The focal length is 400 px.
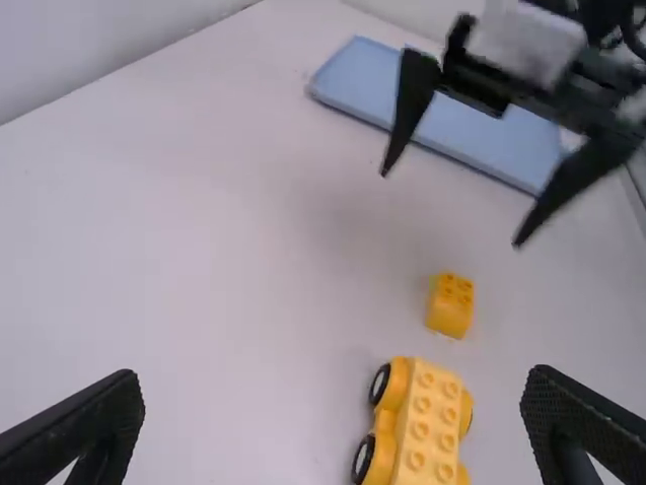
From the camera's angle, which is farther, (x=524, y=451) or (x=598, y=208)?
(x=598, y=208)

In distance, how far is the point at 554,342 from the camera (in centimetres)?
34.0

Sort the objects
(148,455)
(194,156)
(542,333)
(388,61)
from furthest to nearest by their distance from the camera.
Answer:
(388,61) → (194,156) → (542,333) → (148,455)

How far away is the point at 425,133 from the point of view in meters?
0.517

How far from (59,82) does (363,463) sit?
17.44 inches

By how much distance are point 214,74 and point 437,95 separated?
13.09 inches

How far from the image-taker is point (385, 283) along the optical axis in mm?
335

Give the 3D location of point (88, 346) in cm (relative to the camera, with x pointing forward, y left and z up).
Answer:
(23.9, 14.1, -6.3)

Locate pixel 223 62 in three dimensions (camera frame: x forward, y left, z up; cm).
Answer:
(51.9, 13.0, 23.5)

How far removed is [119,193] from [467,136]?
43.9 centimetres

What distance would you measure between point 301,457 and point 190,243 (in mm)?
175

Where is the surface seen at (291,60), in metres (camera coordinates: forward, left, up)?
(0.575, 0.045, 0.264)

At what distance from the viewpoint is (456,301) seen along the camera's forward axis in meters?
0.310

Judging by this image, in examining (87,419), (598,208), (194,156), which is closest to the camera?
(87,419)

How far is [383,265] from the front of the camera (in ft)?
1.145

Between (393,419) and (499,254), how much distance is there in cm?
23.8

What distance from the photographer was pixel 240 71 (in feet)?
1.689

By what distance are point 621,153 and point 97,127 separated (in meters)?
0.411

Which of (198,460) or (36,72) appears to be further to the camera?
(36,72)

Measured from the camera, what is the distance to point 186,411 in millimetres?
228

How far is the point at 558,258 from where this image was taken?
1.397 feet

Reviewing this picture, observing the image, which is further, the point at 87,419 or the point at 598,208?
the point at 598,208

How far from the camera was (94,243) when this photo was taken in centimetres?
28.8
